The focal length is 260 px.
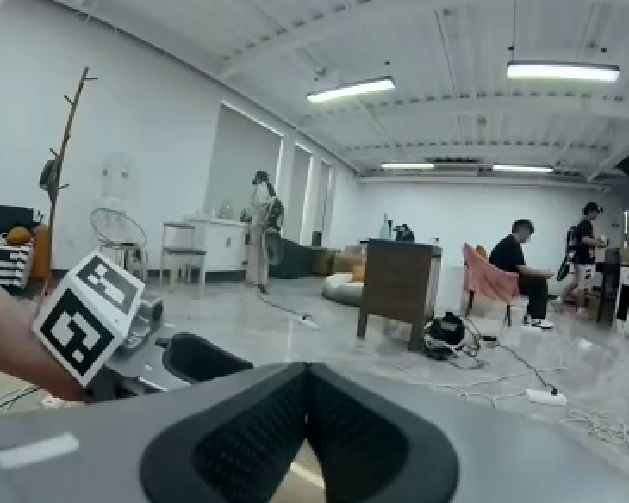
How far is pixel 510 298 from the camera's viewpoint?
2.59 m

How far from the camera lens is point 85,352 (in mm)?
149

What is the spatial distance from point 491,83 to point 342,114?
2302 millimetres

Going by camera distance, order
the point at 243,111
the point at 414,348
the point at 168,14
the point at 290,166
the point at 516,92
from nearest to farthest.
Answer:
the point at 414,348 → the point at 168,14 → the point at 516,92 → the point at 243,111 → the point at 290,166

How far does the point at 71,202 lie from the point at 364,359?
9.790 ft

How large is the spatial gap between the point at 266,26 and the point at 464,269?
3.74 meters

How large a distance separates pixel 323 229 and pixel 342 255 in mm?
721

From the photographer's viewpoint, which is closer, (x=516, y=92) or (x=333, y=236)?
(x=516, y=92)

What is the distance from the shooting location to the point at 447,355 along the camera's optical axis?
1.61 m

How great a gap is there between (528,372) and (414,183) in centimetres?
442.1

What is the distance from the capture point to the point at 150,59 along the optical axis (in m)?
2.30

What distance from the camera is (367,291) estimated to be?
1911 mm

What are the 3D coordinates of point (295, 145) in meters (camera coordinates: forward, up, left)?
(4.570, 1.962, 0.347)

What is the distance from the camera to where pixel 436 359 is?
5.328ft

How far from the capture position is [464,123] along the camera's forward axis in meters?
3.72

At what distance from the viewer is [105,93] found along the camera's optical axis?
79.78 inches

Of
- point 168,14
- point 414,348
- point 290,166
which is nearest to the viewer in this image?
point 414,348

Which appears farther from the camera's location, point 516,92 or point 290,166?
point 290,166

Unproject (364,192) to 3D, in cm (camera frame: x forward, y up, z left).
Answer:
(544.2, 127.5, -107.9)

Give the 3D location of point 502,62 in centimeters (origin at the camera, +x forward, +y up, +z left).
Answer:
(214.3, 209.8, -213.7)

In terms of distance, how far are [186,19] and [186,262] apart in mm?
2838

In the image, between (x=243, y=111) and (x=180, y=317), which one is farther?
(x=243, y=111)

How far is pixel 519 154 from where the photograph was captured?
12.988 feet
